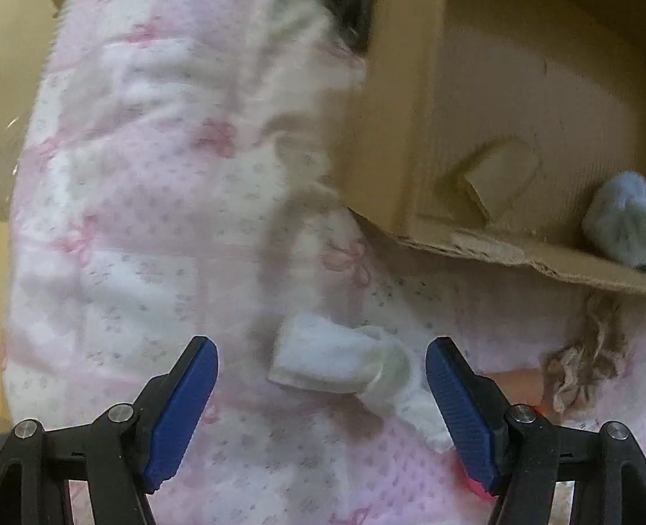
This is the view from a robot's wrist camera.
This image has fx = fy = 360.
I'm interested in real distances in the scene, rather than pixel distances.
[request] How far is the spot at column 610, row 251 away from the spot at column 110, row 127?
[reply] approx. 28.5 centimeters
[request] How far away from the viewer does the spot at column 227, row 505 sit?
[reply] approx. 12.4 centimeters
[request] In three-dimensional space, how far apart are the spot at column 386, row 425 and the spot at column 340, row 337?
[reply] approx. 4.8 centimeters
